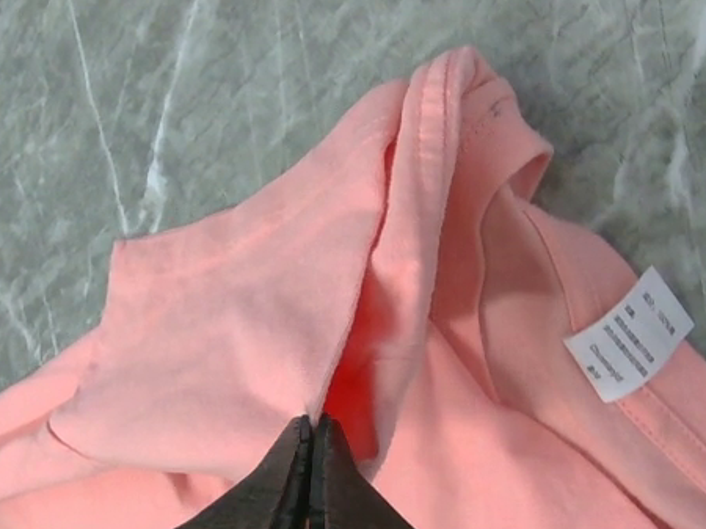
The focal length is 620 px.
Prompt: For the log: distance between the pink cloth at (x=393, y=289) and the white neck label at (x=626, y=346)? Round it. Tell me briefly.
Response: Roughly 0.07 m in a straight line.

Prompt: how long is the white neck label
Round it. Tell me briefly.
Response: Estimated 0.03 m.

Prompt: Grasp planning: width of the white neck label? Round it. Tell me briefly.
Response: About 0.02 m, judging by the image.

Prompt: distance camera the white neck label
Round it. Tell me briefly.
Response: Looks like 0.18 m.

